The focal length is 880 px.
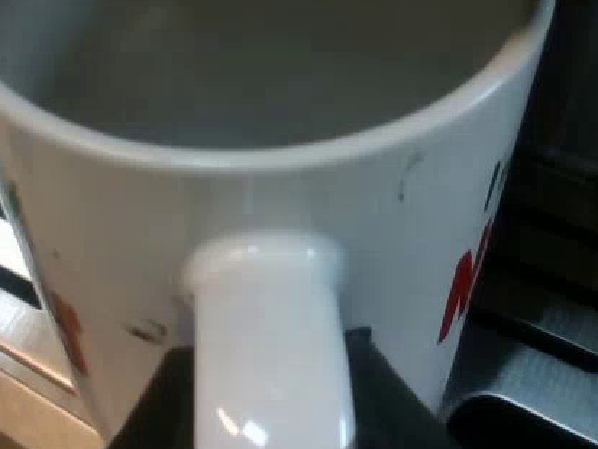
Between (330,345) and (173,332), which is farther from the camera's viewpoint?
(173,332)

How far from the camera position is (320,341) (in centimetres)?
9.5

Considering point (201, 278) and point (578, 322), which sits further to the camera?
point (578, 322)

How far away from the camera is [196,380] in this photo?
9.3cm

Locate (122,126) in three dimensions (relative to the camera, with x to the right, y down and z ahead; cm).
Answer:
(-3.4, -1.9, 16.7)

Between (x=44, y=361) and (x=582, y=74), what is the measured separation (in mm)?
140

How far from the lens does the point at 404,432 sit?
0.084 m

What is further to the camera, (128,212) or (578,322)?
(578,322)

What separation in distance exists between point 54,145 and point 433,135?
4.5cm

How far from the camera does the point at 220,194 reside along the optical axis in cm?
10.1

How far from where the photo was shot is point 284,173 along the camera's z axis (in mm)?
100

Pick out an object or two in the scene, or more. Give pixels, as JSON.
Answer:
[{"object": "empty mug", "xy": [242, 32]}]

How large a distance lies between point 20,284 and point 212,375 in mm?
133

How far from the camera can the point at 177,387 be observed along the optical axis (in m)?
0.093

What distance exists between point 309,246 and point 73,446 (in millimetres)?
104

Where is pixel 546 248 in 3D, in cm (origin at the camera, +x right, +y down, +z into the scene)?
(5.9, 0.6, 21.6)

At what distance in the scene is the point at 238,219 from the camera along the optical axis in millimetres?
104

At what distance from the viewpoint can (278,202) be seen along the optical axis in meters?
0.103
